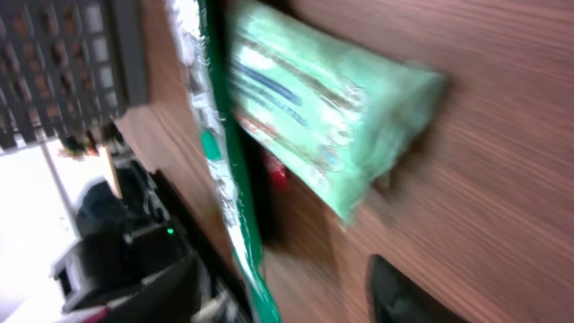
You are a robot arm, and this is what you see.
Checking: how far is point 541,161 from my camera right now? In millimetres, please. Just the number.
99
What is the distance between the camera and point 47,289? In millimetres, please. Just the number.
351
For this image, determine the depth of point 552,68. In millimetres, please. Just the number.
90
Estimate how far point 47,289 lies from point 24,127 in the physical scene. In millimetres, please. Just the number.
200
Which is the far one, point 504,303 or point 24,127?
point 24,127
